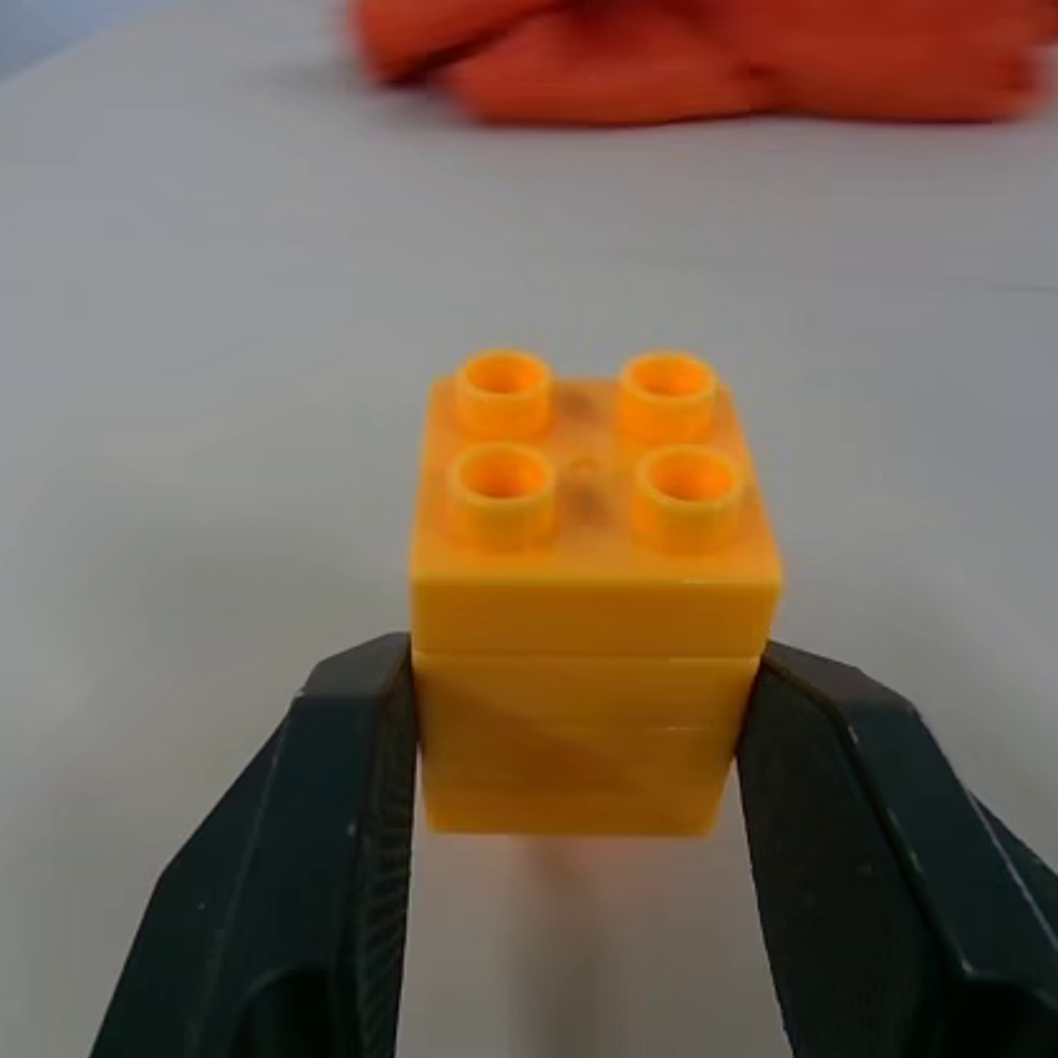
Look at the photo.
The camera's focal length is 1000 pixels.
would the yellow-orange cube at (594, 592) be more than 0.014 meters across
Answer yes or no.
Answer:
yes
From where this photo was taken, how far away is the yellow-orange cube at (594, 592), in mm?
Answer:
84 millimeters
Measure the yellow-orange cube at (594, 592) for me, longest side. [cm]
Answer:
4.6 centimeters
